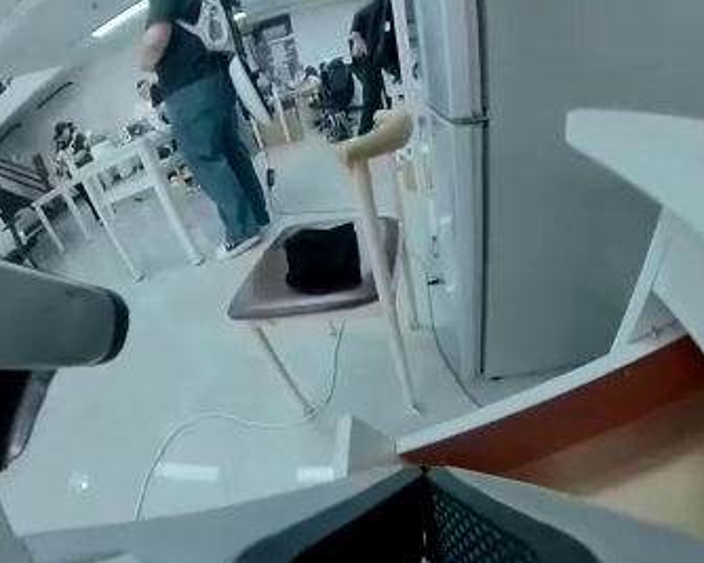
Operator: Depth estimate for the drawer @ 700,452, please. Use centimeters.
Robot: 13.2 cm
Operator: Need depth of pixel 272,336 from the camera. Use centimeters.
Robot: 120.6 cm
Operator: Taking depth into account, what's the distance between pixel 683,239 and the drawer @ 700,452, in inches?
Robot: 7.5 in
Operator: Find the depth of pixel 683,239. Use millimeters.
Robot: 102 mm
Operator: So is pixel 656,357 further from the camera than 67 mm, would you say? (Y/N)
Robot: Y
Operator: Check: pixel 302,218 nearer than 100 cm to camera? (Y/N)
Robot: N
